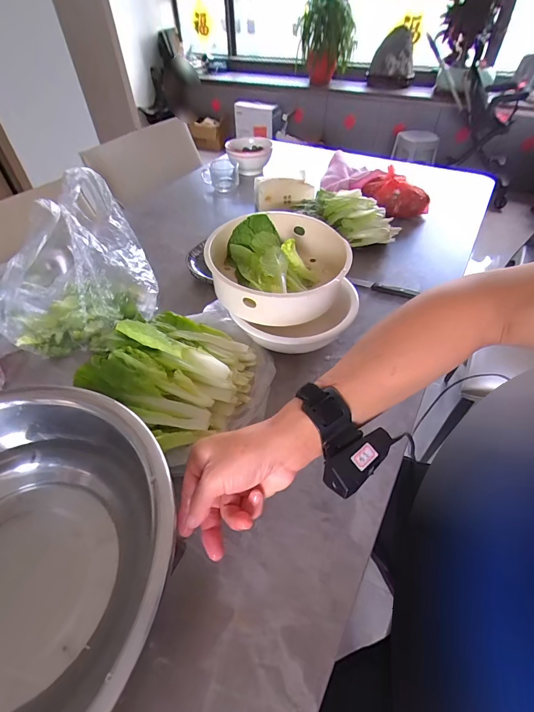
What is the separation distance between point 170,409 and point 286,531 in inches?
7.41

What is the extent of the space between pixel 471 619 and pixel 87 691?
0.684 m

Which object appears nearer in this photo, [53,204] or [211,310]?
[53,204]

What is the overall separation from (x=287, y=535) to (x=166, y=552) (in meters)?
0.144

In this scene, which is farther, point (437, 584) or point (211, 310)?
point (437, 584)

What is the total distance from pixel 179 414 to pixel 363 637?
89.1 cm

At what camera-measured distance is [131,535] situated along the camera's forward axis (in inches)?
13.22

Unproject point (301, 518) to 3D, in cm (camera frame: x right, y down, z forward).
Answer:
(3.7, 17.6, 37.3)

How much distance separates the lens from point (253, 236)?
0.568 meters

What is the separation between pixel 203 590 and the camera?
331 mm

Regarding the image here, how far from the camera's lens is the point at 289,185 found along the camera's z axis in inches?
32.41

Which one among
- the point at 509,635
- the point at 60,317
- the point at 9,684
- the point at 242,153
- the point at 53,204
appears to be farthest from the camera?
the point at 242,153

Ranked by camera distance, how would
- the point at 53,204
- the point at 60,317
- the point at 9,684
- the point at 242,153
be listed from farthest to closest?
1. the point at 242,153
2. the point at 60,317
3. the point at 53,204
4. the point at 9,684

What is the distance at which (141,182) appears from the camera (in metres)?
1.013

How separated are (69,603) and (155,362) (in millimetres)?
251

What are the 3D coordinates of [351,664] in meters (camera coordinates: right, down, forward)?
(0.114, 0.418, 0.468)

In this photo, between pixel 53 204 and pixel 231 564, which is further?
pixel 53 204

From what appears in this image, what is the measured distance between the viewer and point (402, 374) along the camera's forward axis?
1.086ft

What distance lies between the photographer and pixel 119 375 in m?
0.416

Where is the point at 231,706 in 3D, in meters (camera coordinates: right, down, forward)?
(-0.028, 0.281, 0.278)

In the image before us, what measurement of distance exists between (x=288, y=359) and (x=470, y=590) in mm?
589

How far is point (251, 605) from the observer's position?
323 mm

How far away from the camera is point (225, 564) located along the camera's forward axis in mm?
343
